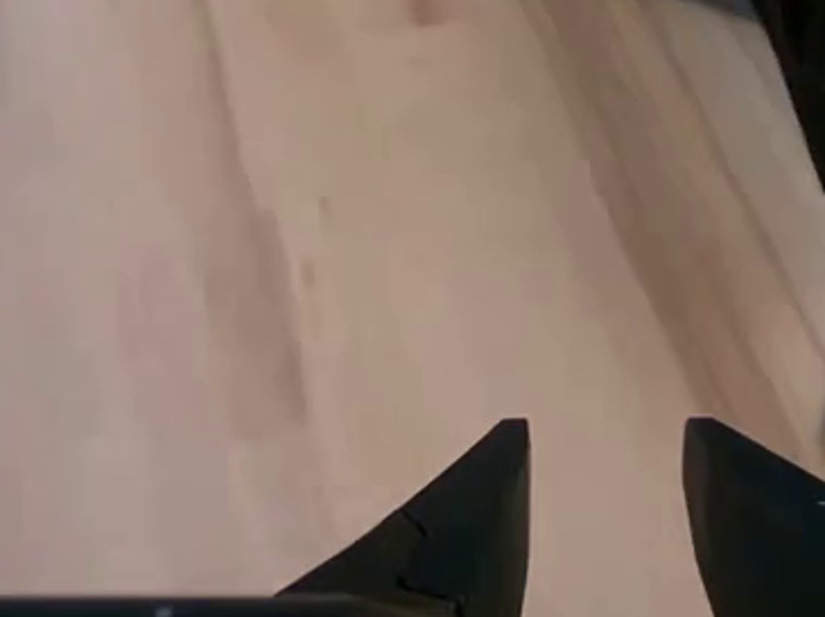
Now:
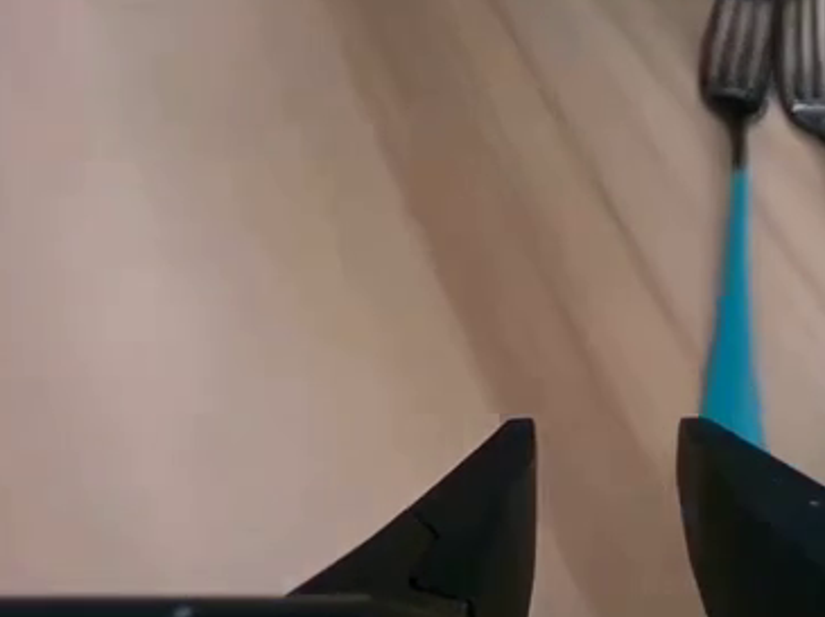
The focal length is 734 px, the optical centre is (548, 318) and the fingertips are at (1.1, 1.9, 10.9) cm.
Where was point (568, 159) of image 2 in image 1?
[738, 209]
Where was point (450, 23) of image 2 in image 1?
[643, 81]
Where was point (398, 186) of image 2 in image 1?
[613, 220]
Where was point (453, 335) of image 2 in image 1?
[663, 346]
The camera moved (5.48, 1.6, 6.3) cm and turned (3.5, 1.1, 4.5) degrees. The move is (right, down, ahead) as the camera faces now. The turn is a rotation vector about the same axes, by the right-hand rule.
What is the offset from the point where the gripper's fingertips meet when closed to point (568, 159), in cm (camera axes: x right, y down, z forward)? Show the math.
Same point in image 1: (738, 209)
Lens distortion: small
Without the rotation = (738, 209) rotated by (-3.5, -1.1, -4.5) degrees = (714, 241)
Shift in x = 714 − 568 = 146 px
Pixels from centre = 714 − 548 = 166 px
Depth = (focal length × move right − pixels from centre × move ahead) / shift = (734 × 5.48 − 166 × 6.3) / 146 = (4022.32 − 1045.8) / 146 = 2976.52 / 146 = 20.4 cm
Right of the camera = (x − centre x) × depth / focal length = (568 − 548) × 20.4 / 734 = 0.6 cm
Down from the camera = (y − centre y) × depth / focal length = (159 − 318) × 20.4 / 734 = -4.4 cm
From the fingertips = (right, down, depth) − fingertips = (0.6, -4.4, 20.4) − (1.1, 1.9, 10.9) = (-0.5, -6.3, 9.5) cm
Between the fingers? no
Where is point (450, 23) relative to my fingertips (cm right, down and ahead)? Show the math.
Same point in image 1: (643, 81)
Lens distortion: small
Without the rotation = (643, 81) rotated by (-3.5, -1.1, -4.5) degrees = (610, 124)
Shift in x = 610 − 450 = 160 px
Pixels from centre = 610 − 548 = 62 px
Depth = (focal length × move right − pixels from centre × move ahead) / shift = (734 × 5.48 − 62 × 6.3) / 160 = (4022.32 − 390.6) / 160 = 3631.72 / 160 = 22.7 cm
Right of the camera = (x − centre x) × depth / focal length = (450 − 548) × 22.7 / 734 = -3.0 cm
Down from the camera = (y − centre y) × depth / focal length = (23 − 318) × 22.7 / 734 = -9.1 cm
From the fingertips = (right, down, depth) − fingertips = (-3.0, -9.1, 22.7) − (1.1, 1.9, 10.9) = (-4.1, -11.0, 11.8) cm
Between the fingers? no
